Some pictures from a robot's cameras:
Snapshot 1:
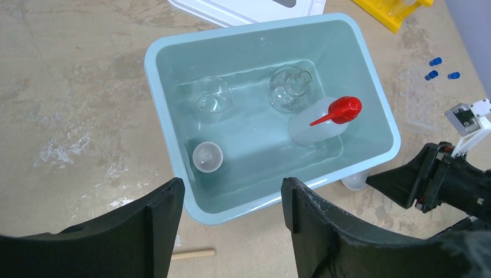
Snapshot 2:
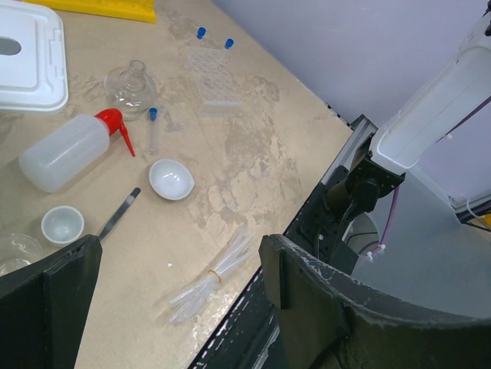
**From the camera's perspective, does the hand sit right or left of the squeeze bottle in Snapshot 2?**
right

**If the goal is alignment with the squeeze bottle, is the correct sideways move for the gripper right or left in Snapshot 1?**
right

